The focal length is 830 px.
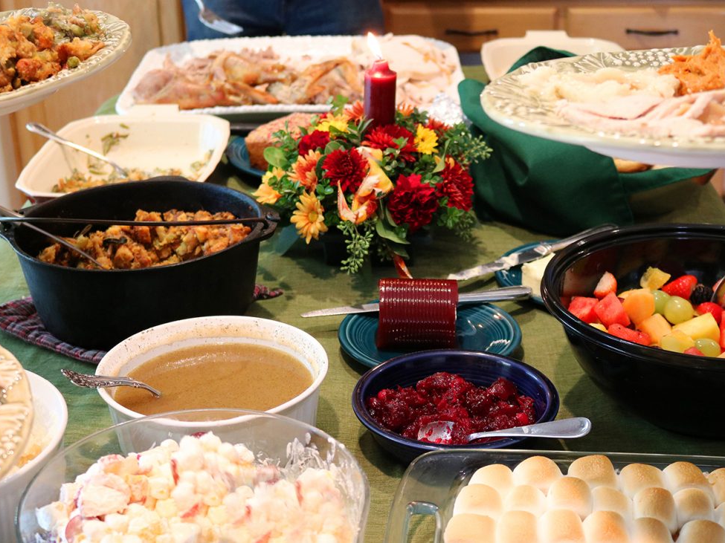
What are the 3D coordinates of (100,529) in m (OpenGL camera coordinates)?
(-0.24, -0.24, -0.77)

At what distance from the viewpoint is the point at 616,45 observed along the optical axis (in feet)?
8.30

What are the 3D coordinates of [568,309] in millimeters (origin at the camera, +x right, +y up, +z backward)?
(294, -54, -1189)

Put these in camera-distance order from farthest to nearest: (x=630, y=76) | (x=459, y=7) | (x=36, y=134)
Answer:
(x=459, y=7), (x=36, y=134), (x=630, y=76)

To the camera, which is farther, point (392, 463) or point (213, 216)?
point (213, 216)

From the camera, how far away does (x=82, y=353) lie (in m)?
1.25

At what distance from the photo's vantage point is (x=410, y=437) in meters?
1.04

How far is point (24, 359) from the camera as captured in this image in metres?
1.27

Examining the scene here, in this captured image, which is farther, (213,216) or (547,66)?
(213,216)

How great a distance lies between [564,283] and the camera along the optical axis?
119 centimetres

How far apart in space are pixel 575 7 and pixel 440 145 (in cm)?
303

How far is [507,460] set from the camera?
0.95 m

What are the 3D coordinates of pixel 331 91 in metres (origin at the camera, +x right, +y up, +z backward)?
(-0.09, 0.49, -2.29)

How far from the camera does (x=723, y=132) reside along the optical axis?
2.40 ft

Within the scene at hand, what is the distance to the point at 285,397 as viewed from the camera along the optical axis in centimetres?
107

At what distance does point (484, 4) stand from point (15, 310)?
137 inches

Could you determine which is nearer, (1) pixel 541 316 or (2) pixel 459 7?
(1) pixel 541 316

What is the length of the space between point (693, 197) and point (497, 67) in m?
0.90

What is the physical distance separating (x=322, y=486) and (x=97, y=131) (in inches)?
55.3

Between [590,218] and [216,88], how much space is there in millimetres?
1124

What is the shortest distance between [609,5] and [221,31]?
2194 millimetres

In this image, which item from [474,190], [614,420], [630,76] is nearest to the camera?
[630,76]

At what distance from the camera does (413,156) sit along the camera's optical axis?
1.52 metres
